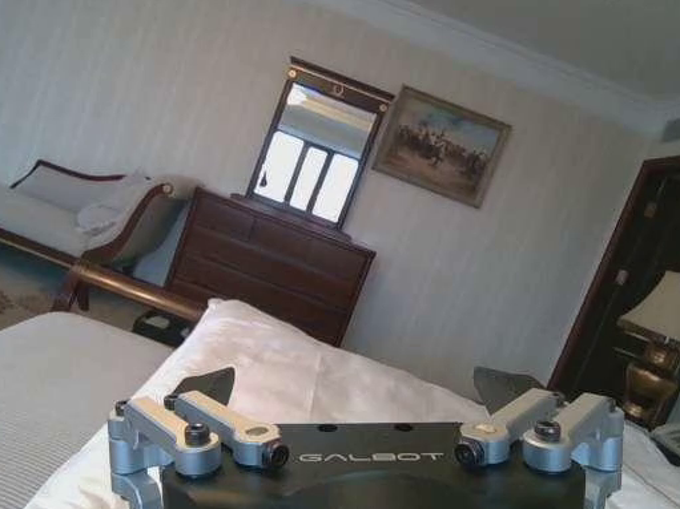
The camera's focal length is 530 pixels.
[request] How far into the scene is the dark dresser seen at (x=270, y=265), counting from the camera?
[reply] The camera is 321 centimetres from the dark dresser seen at (x=270, y=265).
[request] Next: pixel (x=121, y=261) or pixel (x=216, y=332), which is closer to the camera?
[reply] Pixel (x=216, y=332) is the nearer one.
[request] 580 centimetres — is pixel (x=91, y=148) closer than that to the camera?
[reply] yes
